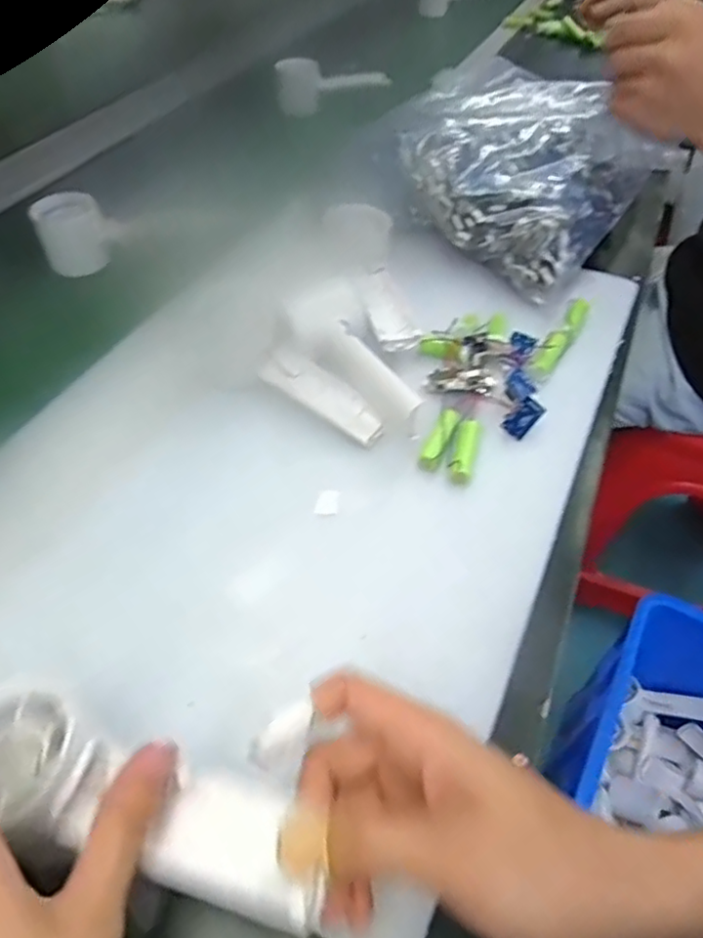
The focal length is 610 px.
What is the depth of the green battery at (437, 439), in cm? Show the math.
Endpoints: (453, 408), (423, 470)
Actual size: about 4.6 cm
Size in the image = sqrt((453 - 423)^2 + (470 - 408)^2) = 69 px
Distance from the camera = focal length * actual size / size in the image = 610 * 4.6 / 69 = 40.7 cm
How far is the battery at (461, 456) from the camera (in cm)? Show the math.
Endpoints: (470, 418), (457, 485)
Actual size: about 4.6 cm
Size in the image = sqrt((470 - 457)^2 + (485 - 418)^2) = 68 px
Distance from the camera = focal length * actual size / size in the image = 610 * 4.6 / 68 = 41.3 cm
